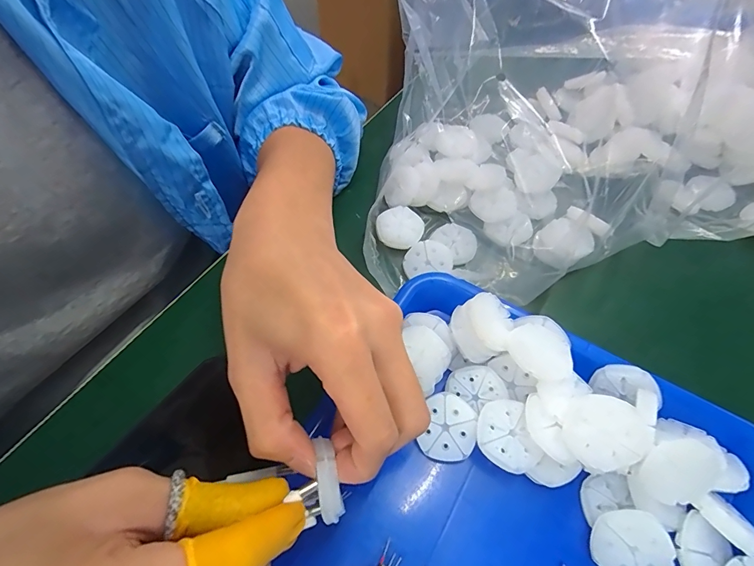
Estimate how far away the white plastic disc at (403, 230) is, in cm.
31.9
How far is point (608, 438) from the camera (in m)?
0.20
